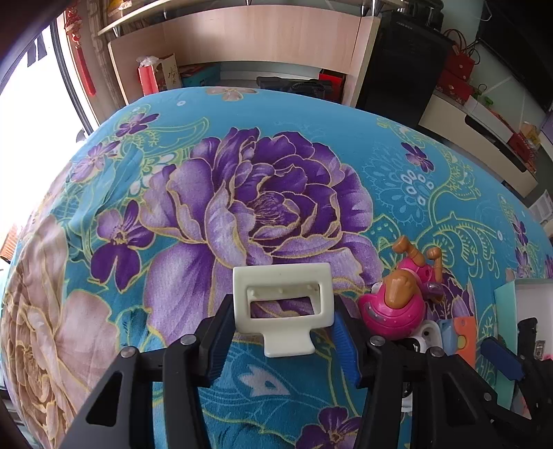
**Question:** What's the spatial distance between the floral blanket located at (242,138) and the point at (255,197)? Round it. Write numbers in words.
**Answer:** Eight centimetres

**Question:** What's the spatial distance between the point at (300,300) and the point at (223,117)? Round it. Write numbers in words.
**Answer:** Twenty-two centimetres

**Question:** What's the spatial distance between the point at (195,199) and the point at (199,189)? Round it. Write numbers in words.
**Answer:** One centimetre

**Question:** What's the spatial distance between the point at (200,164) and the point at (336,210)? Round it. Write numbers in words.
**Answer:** Thirteen centimetres

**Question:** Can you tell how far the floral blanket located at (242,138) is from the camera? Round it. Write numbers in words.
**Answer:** Nineteen centimetres

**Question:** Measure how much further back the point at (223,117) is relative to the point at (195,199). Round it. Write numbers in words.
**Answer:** Six centimetres

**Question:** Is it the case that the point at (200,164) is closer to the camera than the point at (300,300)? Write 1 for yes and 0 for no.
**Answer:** 0

